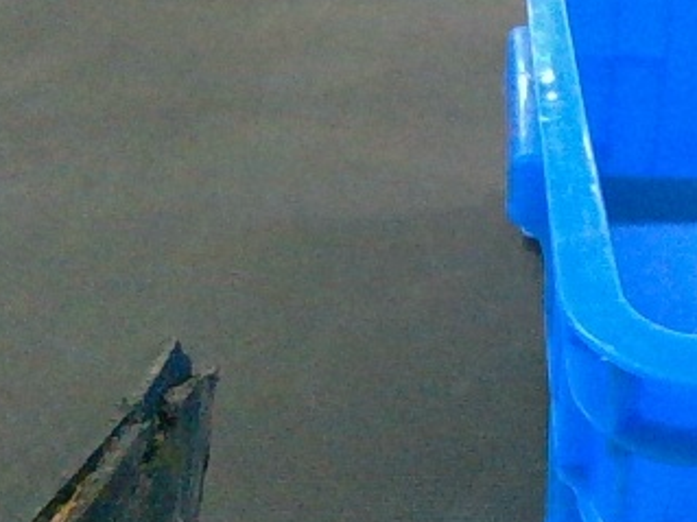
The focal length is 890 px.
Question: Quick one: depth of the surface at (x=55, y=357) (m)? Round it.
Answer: 0.45

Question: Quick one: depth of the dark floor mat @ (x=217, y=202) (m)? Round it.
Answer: 0.56

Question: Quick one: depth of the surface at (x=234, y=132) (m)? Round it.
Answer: 0.63

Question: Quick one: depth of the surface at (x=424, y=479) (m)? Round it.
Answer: 0.37

